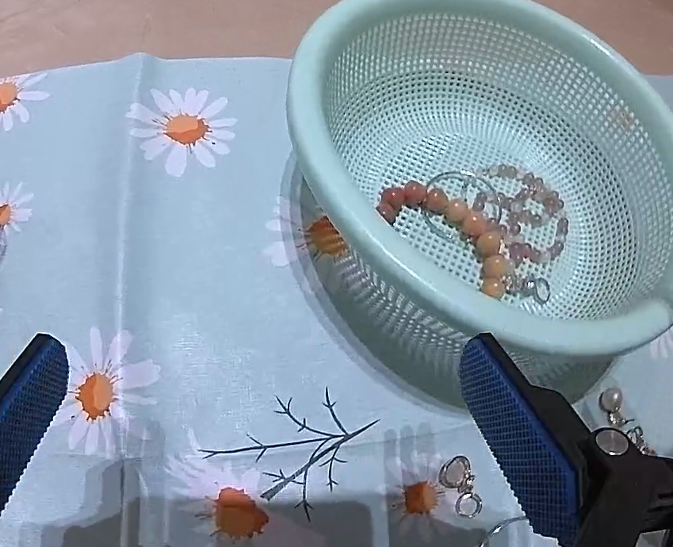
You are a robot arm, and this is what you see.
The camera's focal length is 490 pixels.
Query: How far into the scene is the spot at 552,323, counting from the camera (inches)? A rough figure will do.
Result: 6 in.
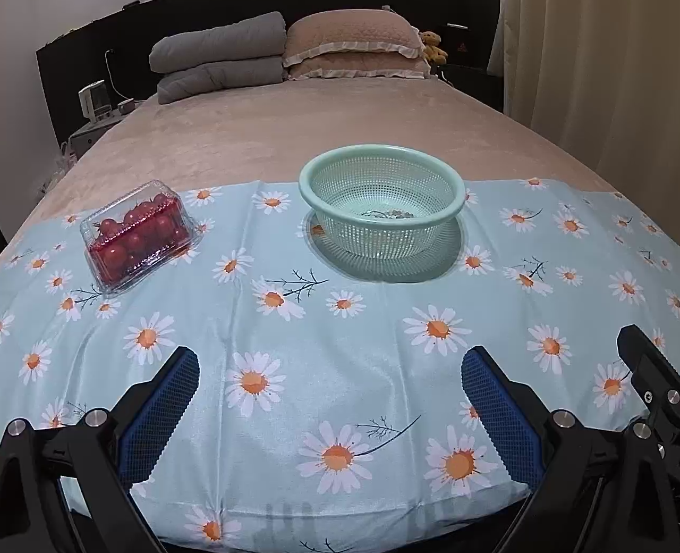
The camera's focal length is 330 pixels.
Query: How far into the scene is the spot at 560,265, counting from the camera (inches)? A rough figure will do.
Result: 15 in.
